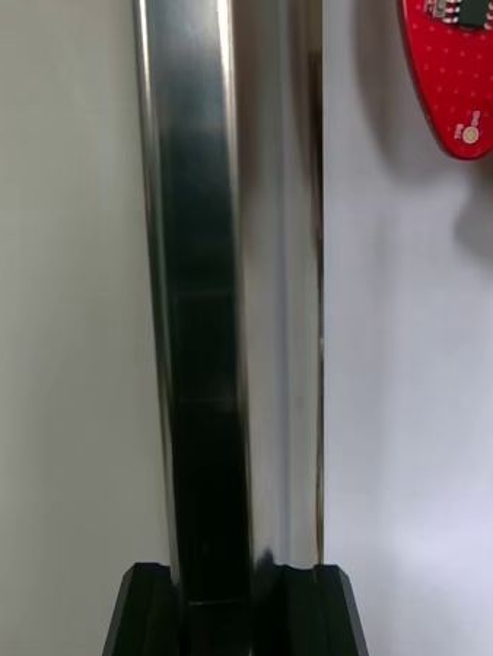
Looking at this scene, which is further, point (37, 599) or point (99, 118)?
point (37, 599)

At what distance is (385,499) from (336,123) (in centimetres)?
7.4

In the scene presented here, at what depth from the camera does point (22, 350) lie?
123 millimetres

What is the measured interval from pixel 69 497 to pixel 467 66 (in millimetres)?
117

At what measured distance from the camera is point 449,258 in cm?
10.5

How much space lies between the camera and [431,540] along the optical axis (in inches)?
4.73

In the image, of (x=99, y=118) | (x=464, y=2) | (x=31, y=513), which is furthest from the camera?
(x=31, y=513)

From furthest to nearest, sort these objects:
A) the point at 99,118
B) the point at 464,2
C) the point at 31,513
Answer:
the point at 31,513
the point at 99,118
the point at 464,2

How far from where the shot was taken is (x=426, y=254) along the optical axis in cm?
10.5

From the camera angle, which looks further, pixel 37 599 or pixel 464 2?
pixel 37 599

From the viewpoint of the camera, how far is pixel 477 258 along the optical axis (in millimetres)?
104

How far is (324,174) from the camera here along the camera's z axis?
0.104 metres

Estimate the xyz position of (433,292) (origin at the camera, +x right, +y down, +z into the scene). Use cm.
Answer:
(3.5, -0.7, 10.6)

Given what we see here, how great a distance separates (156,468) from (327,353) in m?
0.046

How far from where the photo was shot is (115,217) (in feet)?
0.370

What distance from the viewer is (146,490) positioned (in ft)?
0.423

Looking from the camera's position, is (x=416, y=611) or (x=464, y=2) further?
(x=416, y=611)

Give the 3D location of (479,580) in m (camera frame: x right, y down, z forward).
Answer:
(0.048, 0.052, 0.122)

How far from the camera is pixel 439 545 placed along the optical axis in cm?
12.0

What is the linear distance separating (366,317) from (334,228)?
0.059ft

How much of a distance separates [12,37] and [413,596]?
0.139 m

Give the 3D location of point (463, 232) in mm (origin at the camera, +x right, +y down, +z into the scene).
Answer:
(39, -17, 103)
